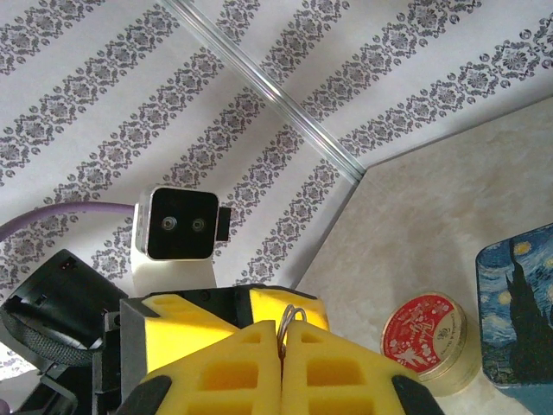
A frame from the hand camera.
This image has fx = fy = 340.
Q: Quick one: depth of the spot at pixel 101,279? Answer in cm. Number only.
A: 24.2
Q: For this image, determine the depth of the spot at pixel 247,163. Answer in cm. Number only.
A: 81.9
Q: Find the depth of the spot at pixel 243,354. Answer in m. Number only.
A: 0.072
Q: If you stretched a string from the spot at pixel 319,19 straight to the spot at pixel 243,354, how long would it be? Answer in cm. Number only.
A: 69.3
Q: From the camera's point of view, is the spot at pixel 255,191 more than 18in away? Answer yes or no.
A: Yes.
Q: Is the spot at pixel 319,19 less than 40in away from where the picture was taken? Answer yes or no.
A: Yes.
